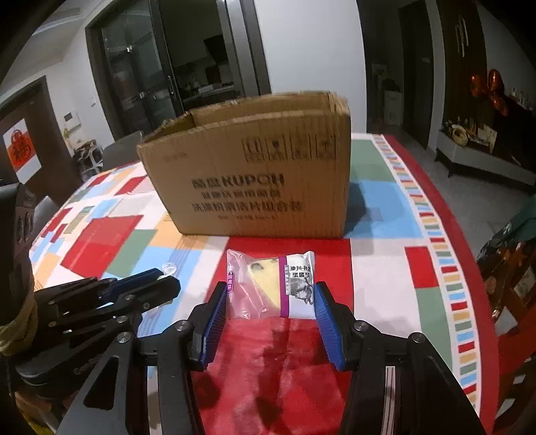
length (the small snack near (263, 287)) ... 5.0 centimetres
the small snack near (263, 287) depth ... 11.3 centimetres
